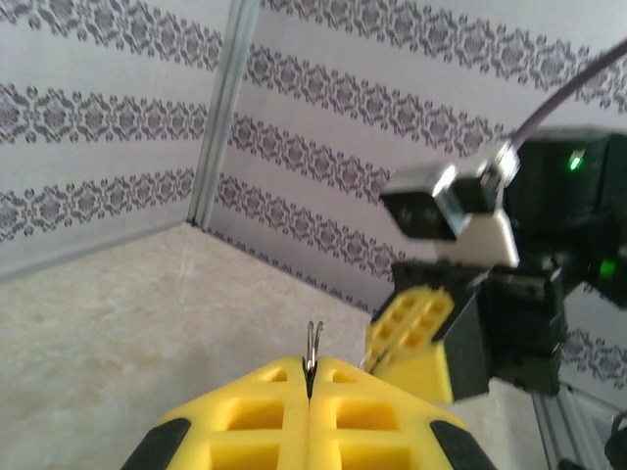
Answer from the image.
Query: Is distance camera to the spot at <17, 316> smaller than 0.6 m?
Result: Yes
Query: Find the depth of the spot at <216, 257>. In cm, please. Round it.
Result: 71 cm from the camera.
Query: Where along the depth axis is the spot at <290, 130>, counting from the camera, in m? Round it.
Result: 0.76 m, roughly.
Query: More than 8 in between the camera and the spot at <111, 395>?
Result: Yes
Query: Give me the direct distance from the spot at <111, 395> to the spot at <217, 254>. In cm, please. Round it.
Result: My estimate is 36 cm.
